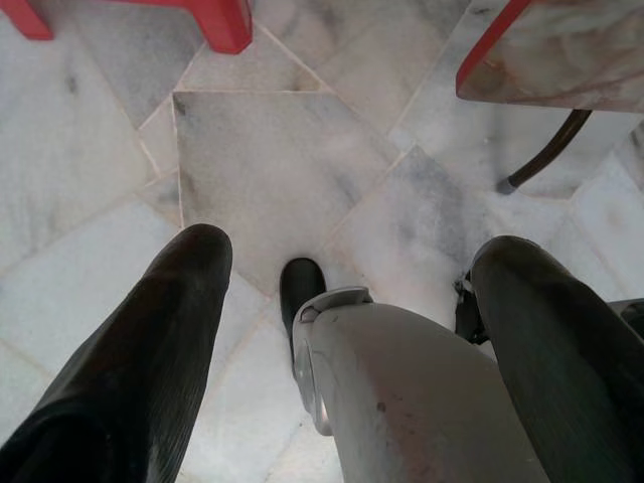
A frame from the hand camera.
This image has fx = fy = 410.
- What depth would a depth sensor at the camera report for the marble floor at (x=273, y=162)?
- Maybe 0.629 m.
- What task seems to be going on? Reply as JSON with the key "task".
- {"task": "unclear; nothing is held between the fingers"}
- I'm checking: the spot at (x=553, y=244) further than 0.42 m from the camera?
- yes
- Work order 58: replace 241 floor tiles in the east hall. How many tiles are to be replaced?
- The work order calls for 241 floor tiles to be replaced.
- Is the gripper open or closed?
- Open
- What's the distance between the spot at (x=58, y=281) and the spot at (x=337, y=108)?
- Somewhere around 0.495 m.
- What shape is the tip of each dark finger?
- Rounded
